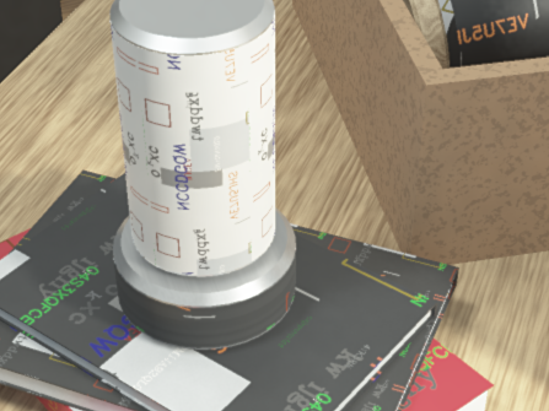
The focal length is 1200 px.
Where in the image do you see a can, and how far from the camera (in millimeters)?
(197, 118), 477 millimeters

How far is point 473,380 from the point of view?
563 millimetres

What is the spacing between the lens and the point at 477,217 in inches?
25.29

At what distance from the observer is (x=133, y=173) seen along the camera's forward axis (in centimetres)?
51.2

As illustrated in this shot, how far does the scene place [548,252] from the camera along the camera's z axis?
66.8 centimetres

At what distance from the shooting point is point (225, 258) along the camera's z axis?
525 millimetres

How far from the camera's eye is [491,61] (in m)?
0.656

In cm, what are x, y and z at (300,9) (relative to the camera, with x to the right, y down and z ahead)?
(1.8, -14.0, 85.9)

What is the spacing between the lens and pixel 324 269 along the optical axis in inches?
23.29

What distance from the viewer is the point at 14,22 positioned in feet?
3.615

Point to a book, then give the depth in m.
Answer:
(215, 389), 0.529 m
